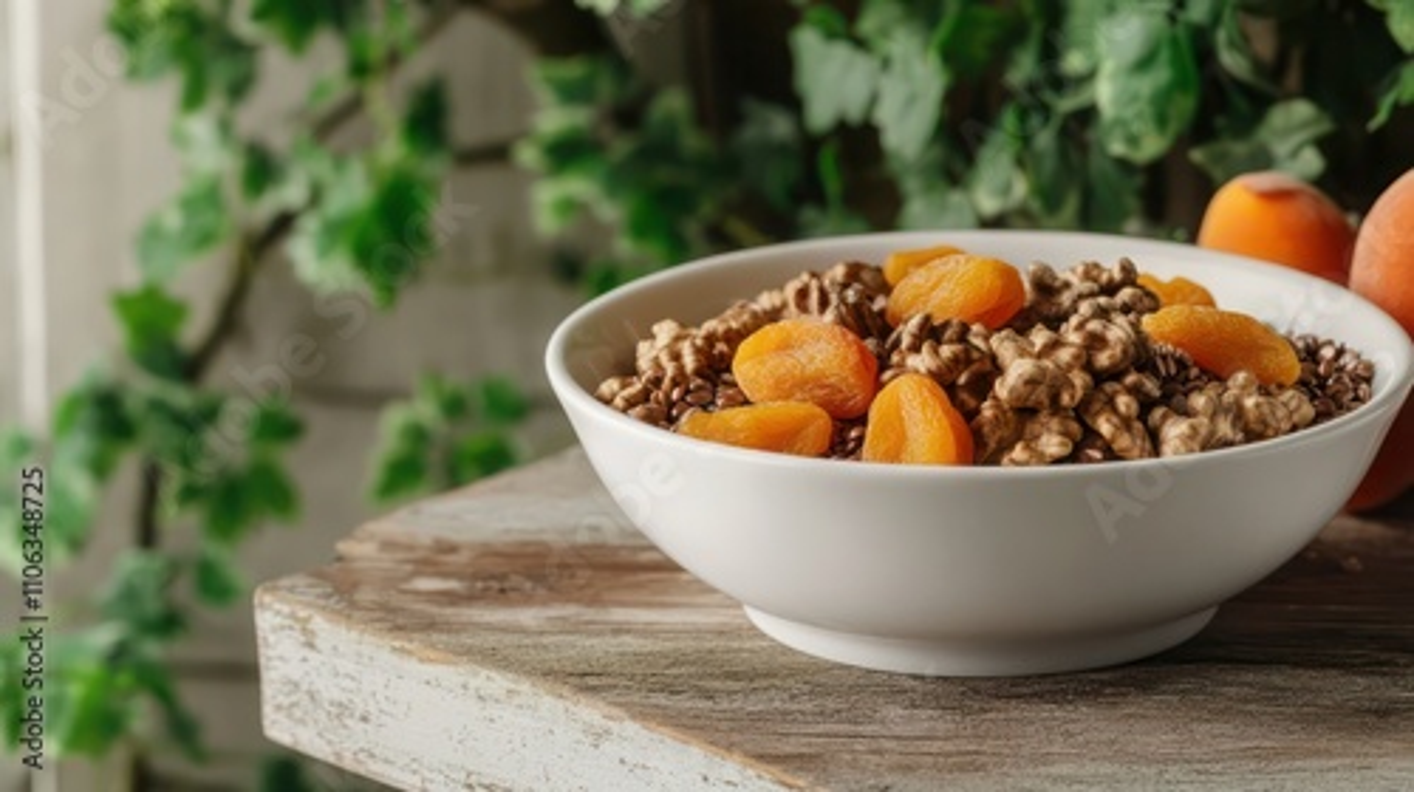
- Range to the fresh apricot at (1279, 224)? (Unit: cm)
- That's 90 centimeters.
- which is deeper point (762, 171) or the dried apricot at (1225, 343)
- Point (762, 171) is farther.
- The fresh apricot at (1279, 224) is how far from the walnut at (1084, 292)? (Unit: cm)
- Best guess: 10 centimeters.
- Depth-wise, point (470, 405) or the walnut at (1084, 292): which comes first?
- Closer: the walnut at (1084, 292)
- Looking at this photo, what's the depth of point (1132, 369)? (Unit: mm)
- That's 793 millimeters.
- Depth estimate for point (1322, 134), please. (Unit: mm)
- Its depth is about 994 millimeters.
